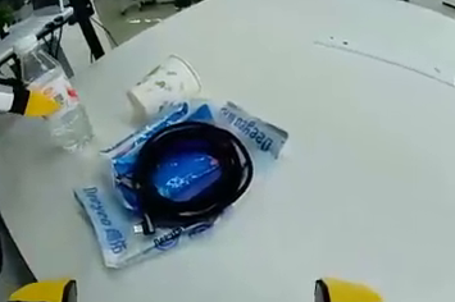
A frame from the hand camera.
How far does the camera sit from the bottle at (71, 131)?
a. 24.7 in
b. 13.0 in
b

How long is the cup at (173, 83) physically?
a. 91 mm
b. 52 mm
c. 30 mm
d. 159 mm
a

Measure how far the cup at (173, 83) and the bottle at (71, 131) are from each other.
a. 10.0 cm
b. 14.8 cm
b

